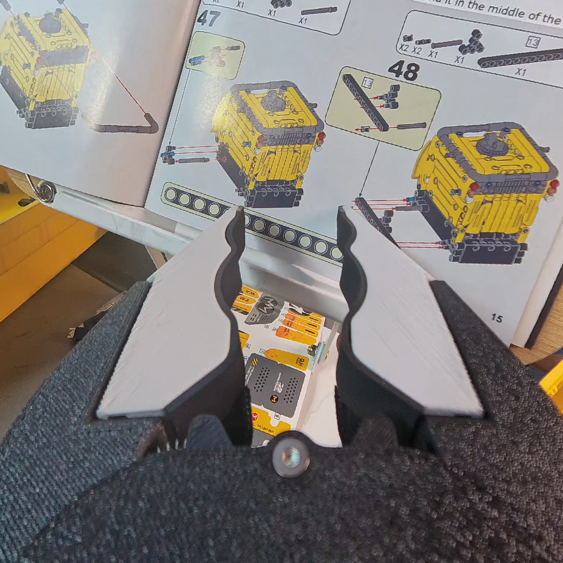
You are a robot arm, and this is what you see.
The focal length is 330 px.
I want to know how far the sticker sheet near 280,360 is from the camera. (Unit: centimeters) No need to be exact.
31
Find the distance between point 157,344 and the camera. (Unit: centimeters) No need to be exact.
8
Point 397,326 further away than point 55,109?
No.
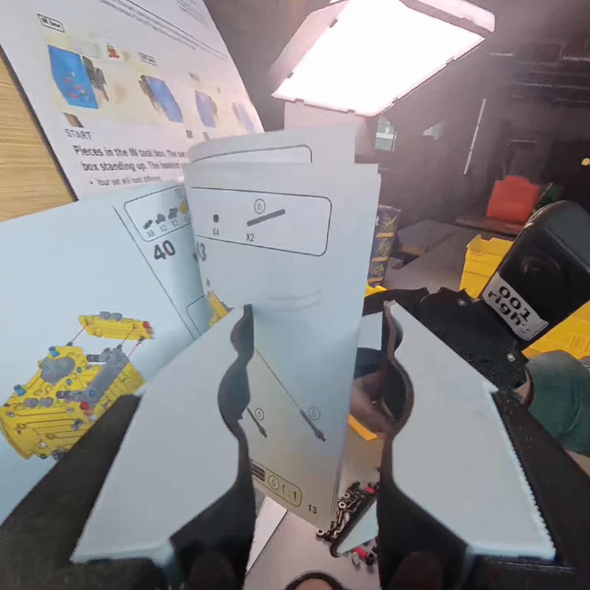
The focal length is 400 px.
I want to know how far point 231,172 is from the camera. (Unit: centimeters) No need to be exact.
15
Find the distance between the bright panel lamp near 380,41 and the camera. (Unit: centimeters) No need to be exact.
56
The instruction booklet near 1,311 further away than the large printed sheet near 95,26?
No.
